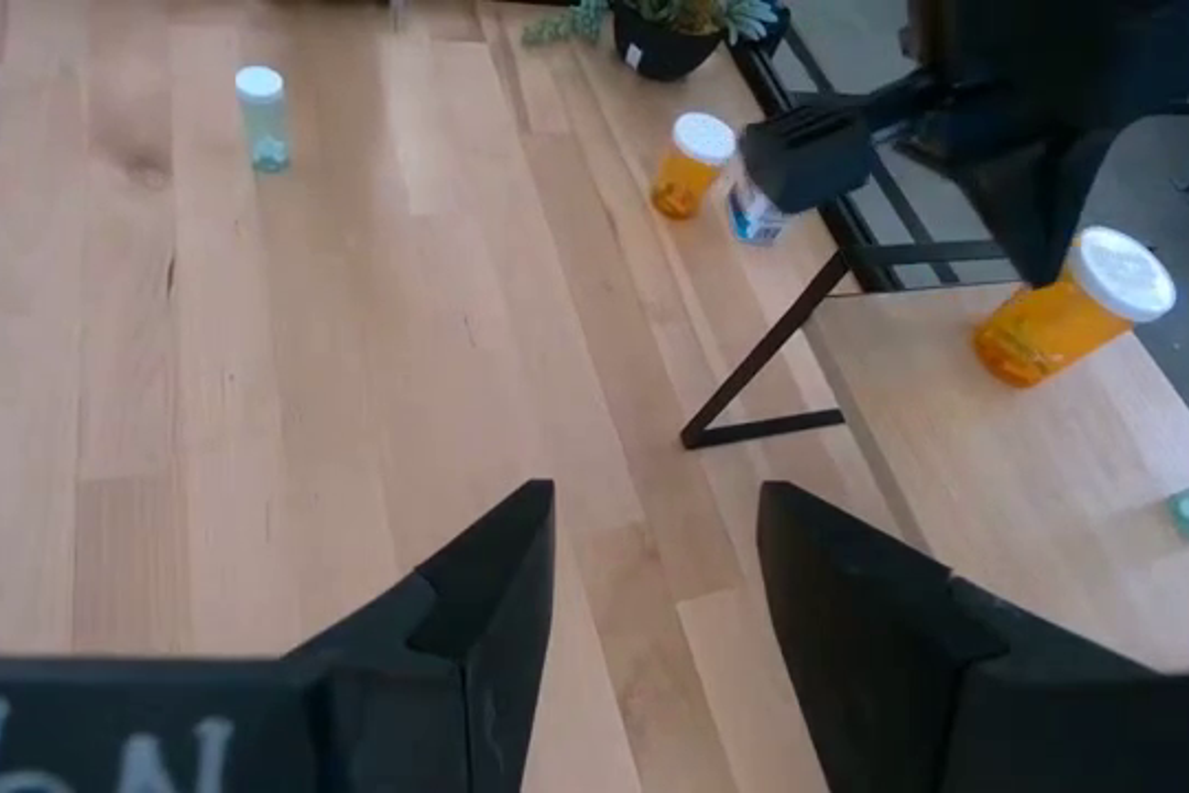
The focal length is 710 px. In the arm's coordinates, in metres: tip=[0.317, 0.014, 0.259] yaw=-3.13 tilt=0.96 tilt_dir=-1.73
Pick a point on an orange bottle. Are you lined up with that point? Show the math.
Orange bottle: pixel (1113, 289)
Spot straight below the gripper: (479, 741)
Offset right in the picture ~ 0.216 m
Offset up in the picture ~ 0.142 m
Picture right, in the arm's axes = (cos(yaw), sin(yaw)) = (cos(-3.13), sin(-3.13)) = (-1.000, -0.012)
Picture up, in the arm's axes = (-sin(yaw), cos(yaw)) = (0.012, -1.000)
Move = offset right * picture right + offset up * picture up = 0.216 * (-1.000, -0.012) + 0.142 * (0.012, -1.000) = (-0.214, -0.145) m
New position = tip + move = (0.317, 0.014) + (-0.214, -0.145) = (0.103, -0.131) m
Distance to move = sqrt((-0.214)**2 + (-0.145)**2) = 0.258 m
Lined up (within 0.02 m)? 0.258 >= 0.02, so no
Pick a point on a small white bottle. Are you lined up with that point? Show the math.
Small white bottle: pixel (258, 78)
Spot straight below the gripper: (479, 741)
Offset right in the picture ~ -0.170 m
Offset up in the picture ~ 0.345 m
Picture right, in the arm's axes = (cos(yaw), sin(yaw)) = (cos(-3.13), sin(-3.13)) = (-1.000, -0.012)
Picture up, in the arm's axes = (-sin(yaw), cos(yaw)) = (0.012, -1.000)
Move = offset right * picture right + offset up * picture up = -0.170 * (-1.000, -0.012) + 0.345 * (0.012, -1.000) = (0.174, -0.343) m
New position = tip + move = (0.317, 0.014) + (0.174, -0.343) = (0.491, -0.329) m
Distance to move = sqrt(0.174**2 + (-0.343)**2) = 0.385 m
Lined up (within 0.02 m)? 0.385 >= 0.02, so no
